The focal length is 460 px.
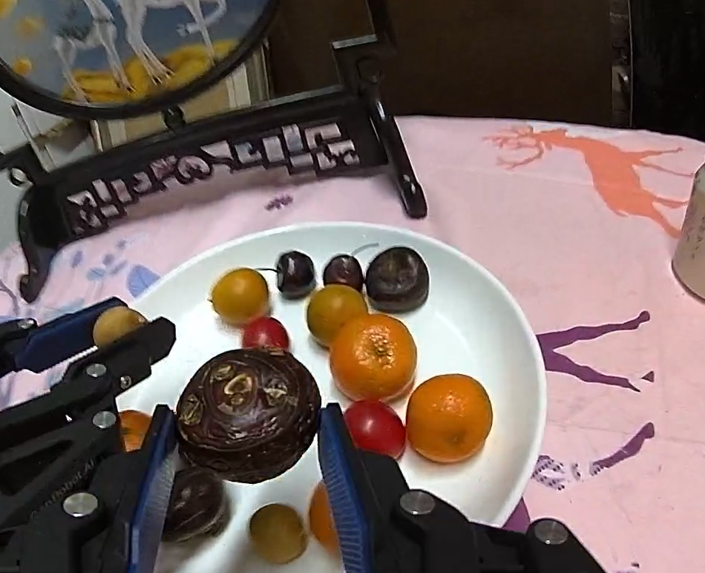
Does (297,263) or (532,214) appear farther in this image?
(532,214)

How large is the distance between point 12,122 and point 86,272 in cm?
106.7

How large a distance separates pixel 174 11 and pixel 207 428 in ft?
1.122

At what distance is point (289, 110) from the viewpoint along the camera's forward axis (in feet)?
1.233

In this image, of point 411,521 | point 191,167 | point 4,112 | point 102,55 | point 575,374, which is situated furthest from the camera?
point 4,112

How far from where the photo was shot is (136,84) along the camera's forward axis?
333 millimetres

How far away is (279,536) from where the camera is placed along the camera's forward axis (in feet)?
0.549

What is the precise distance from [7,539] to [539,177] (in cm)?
43.3

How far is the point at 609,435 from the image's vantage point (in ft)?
0.670

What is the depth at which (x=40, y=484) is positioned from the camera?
0.084 meters

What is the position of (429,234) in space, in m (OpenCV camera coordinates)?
(0.061, -0.040, 0.353)

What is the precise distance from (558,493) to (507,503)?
5.1 centimetres

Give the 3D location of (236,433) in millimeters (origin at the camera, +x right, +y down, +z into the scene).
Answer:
(-28, 36, 106)

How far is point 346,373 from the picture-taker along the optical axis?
0.730ft

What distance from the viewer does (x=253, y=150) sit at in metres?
0.396

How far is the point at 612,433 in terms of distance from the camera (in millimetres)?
205

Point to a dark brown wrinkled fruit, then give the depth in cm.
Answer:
(246, 427), 10.6 cm

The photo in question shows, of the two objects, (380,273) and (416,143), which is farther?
(416,143)
